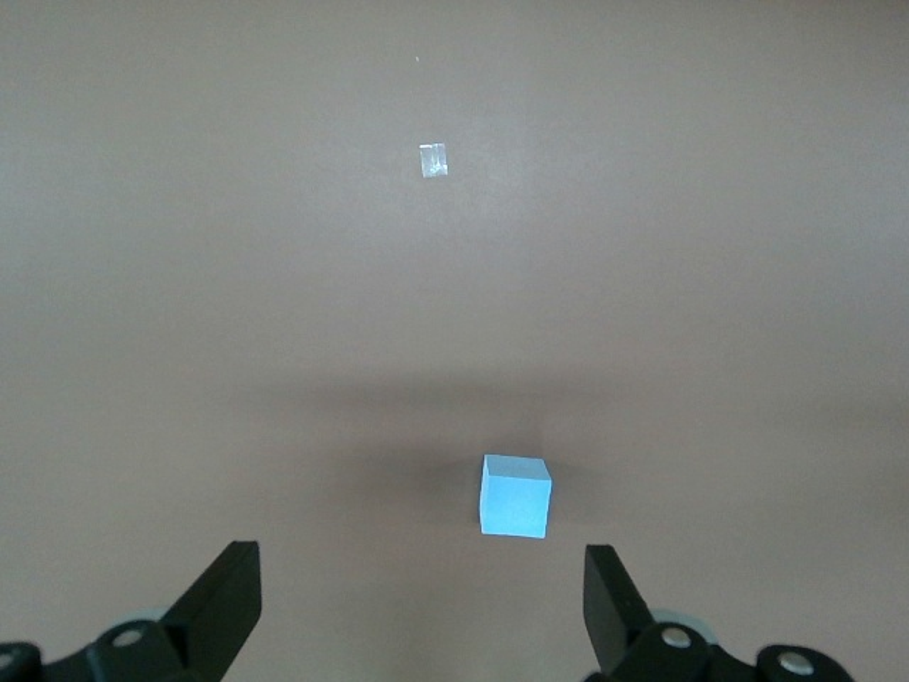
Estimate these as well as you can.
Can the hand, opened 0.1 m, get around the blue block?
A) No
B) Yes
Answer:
B
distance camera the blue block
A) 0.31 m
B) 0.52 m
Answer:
B
